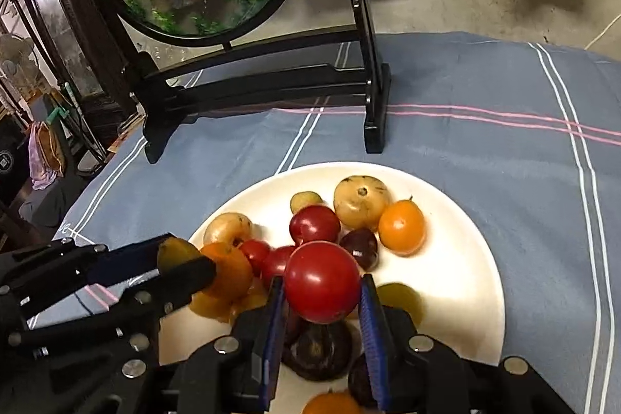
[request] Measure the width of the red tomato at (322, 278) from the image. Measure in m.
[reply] Roughly 0.03 meters.
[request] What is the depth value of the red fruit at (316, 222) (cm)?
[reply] Roughly 23 centimeters.
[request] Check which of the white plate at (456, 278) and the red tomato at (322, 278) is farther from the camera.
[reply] The white plate.
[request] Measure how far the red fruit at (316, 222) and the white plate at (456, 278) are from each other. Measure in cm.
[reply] Roughly 11 centimeters.
